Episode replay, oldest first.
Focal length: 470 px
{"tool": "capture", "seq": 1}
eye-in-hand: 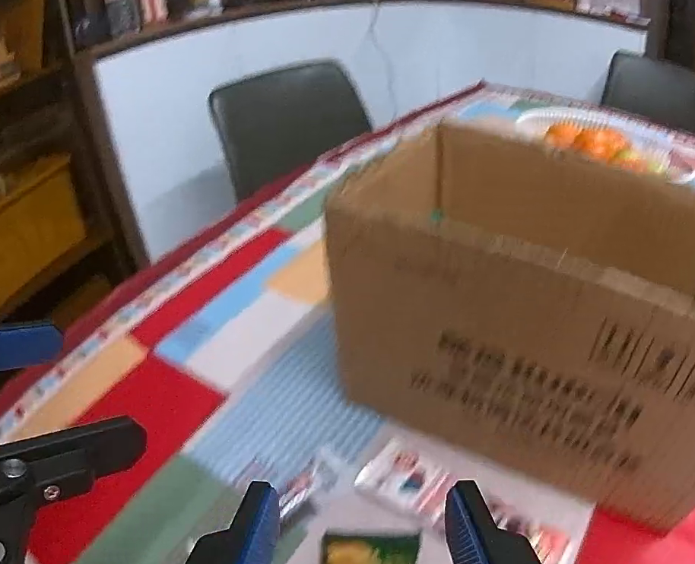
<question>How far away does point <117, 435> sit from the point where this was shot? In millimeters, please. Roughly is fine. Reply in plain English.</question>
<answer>Estimated at 122 millimeters.</answer>
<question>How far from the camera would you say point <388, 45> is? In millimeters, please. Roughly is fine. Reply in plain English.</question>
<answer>It's 1584 millimeters away.</answer>
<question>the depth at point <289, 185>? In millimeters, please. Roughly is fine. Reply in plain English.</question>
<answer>Point <289, 185> sits about 599 millimeters away.</answer>
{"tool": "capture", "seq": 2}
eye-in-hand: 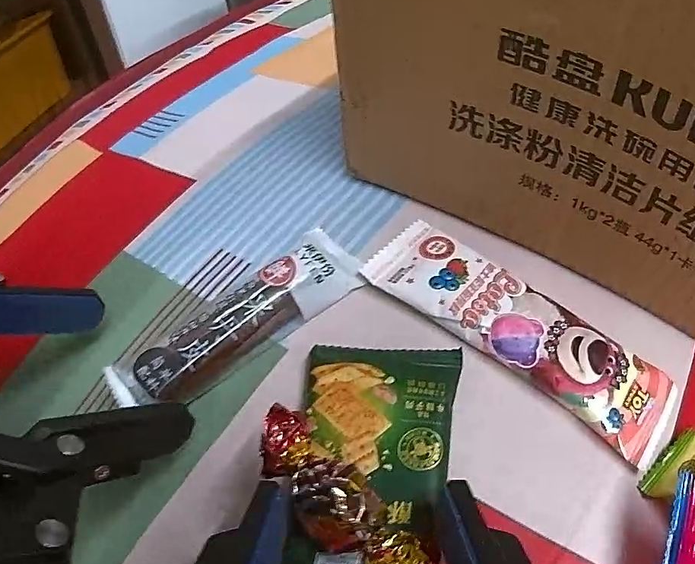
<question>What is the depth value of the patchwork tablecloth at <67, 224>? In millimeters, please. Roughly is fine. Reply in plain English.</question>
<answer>Roughly 235 millimeters from the viewpoint.</answer>
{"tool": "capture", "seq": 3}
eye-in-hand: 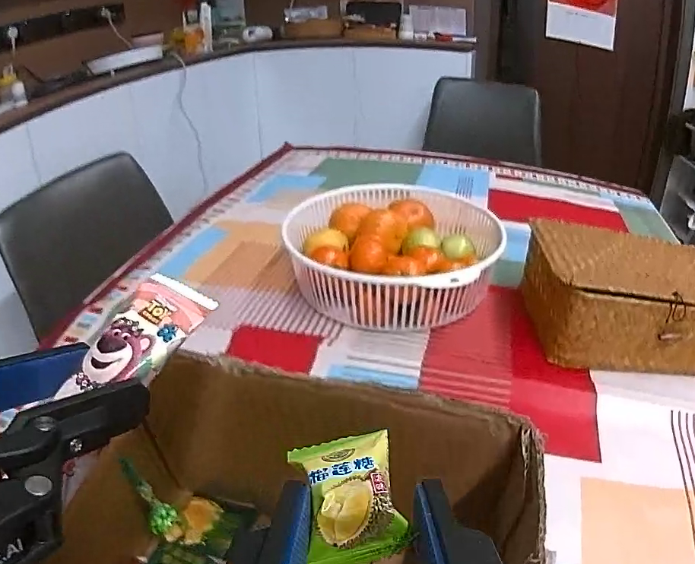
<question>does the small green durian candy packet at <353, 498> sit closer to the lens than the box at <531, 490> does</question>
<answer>yes</answer>
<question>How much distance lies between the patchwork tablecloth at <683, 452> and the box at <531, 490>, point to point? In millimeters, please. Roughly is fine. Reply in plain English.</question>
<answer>Roughly 290 millimeters.</answer>
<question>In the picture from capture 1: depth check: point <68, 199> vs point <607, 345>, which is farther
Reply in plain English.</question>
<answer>Point <68, 199> is more distant.</answer>
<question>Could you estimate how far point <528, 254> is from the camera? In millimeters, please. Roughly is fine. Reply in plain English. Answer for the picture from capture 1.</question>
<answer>170 millimeters from the camera.</answer>
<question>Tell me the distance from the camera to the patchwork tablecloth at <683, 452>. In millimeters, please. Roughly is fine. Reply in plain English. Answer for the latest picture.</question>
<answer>Roughly 324 millimeters.</answer>
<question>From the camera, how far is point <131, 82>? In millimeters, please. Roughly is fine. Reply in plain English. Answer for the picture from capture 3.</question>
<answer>Roughly 1176 millimeters from the viewpoint.</answer>
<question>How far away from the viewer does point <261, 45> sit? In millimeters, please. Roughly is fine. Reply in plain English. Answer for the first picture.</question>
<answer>Close to 1129 millimeters.</answer>
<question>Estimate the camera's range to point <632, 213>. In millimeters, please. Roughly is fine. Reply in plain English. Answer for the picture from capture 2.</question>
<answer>It's about 140 millimeters away.</answer>
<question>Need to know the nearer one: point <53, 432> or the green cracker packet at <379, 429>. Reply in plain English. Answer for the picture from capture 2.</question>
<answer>point <53, 432></answer>
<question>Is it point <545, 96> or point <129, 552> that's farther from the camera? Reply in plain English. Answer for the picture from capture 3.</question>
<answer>Probably point <545, 96>.</answer>
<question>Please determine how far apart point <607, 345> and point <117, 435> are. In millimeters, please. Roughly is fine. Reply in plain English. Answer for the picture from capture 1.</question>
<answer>I get 179 millimeters.</answer>
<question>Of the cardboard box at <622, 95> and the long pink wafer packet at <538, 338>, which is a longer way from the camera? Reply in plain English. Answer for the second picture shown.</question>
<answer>That's the long pink wafer packet.</answer>
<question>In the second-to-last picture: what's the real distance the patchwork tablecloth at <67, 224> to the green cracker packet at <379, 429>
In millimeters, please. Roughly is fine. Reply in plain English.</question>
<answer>I get 213 millimeters.</answer>
